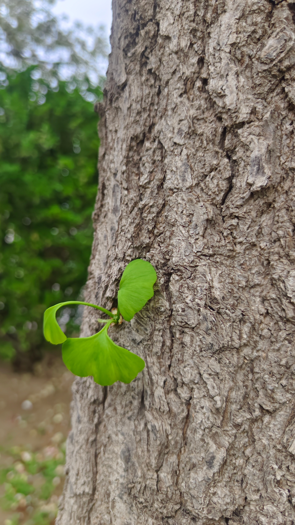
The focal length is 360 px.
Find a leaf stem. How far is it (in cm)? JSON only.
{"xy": [93, 306], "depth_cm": 21.9}
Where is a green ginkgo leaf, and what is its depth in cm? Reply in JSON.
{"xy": [101, 359], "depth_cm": 21.1}
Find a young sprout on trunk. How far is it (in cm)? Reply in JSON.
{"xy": [101, 344], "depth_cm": 21.1}
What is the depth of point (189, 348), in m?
0.219
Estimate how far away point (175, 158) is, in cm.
22.2
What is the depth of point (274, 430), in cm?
20.5
